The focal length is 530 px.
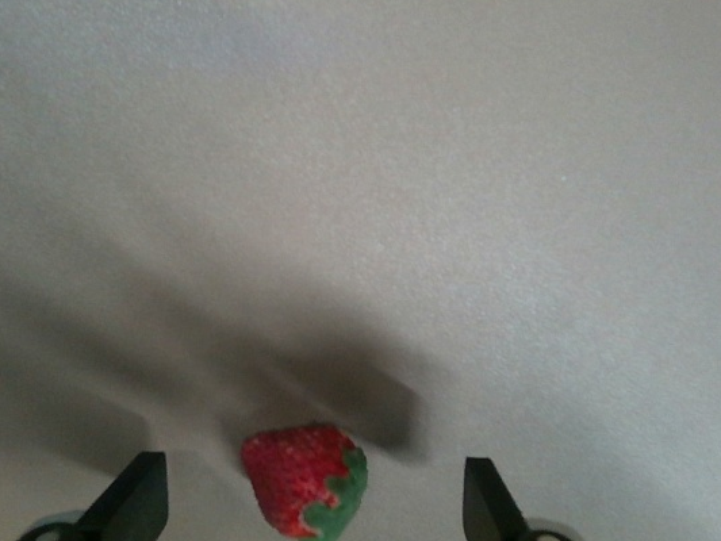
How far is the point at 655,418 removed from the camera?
17.0 centimetres

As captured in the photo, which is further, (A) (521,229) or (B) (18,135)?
(A) (521,229)

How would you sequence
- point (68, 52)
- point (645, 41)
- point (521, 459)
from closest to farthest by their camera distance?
1. point (68, 52)
2. point (645, 41)
3. point (521, 459)

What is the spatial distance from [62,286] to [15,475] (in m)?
0.057

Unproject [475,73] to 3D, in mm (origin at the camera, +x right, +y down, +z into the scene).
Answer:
(30, -51, 139)

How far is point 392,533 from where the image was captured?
0.164 m

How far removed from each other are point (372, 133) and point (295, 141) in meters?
0.020

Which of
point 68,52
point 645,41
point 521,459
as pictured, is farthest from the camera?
point 521,459

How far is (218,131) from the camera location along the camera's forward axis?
13.2 cm

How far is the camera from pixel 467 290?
15.1cm

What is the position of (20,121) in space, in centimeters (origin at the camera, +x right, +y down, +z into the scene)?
(-8.1, -3.6, 12.4)

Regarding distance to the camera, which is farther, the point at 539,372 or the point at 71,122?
the point at 539,372

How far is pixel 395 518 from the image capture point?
0.163 meters

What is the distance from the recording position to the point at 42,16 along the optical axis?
121 millimetres

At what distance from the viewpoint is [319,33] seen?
13.1 cm

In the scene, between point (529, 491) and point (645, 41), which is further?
point (529, 491)

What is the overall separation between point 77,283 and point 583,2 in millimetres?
150

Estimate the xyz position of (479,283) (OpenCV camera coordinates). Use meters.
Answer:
(0.034, 0.004, 0.151)

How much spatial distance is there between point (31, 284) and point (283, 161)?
72mm

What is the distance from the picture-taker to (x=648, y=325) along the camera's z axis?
16.3 centimetres

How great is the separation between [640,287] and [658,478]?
0.069 metres

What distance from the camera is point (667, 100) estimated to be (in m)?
0.148

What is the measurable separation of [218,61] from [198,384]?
8.5 cm
